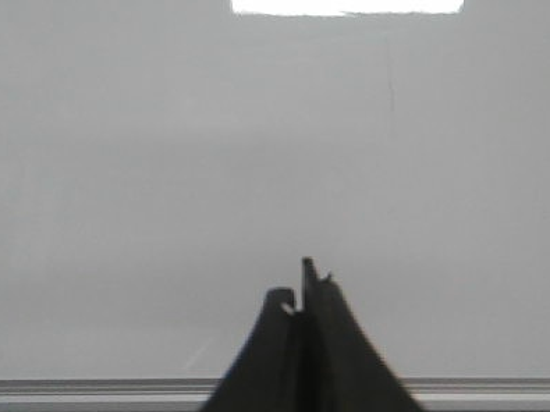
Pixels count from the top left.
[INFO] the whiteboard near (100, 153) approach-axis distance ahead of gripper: 221 mm
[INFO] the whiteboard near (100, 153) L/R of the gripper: Left
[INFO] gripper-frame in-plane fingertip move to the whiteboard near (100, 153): 101 mm to the left, 51 mm down
